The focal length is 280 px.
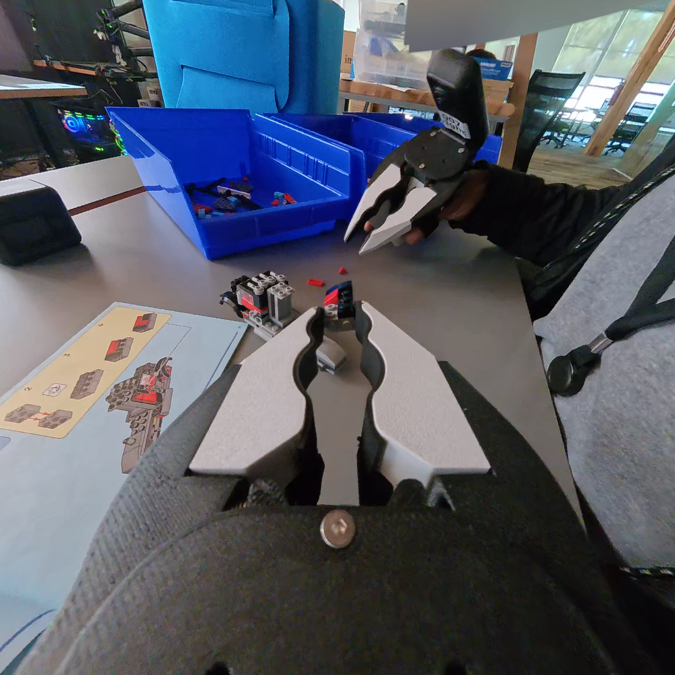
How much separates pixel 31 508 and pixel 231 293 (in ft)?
0.589

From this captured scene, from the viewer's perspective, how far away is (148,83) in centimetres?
366.0

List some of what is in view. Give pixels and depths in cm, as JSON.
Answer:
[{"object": "grey model", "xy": [261, 301], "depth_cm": 22.4}, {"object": "blue bin", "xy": [233, 175], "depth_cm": 53.5}]

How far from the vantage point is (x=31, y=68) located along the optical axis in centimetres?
266.7

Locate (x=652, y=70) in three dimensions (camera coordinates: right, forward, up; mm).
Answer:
(4618, 4149, 3907)

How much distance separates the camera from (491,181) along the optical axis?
34.7 centimetres

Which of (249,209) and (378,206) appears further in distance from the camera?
(249,209)

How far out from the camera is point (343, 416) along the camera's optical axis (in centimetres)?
20.3

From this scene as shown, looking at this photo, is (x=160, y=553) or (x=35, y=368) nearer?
(x=160, y=553)

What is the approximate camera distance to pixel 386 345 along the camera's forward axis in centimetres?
10.3

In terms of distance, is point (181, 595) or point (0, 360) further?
point (0, 360)

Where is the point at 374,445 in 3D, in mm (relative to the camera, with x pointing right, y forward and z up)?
(9, 71, -27)

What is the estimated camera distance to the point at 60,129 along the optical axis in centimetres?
259.4

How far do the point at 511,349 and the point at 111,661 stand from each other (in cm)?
31.2

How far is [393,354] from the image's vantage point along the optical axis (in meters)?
0.098

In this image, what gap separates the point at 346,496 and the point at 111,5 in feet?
17.630

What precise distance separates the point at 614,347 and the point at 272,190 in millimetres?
521

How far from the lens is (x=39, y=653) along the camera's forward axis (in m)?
0.041
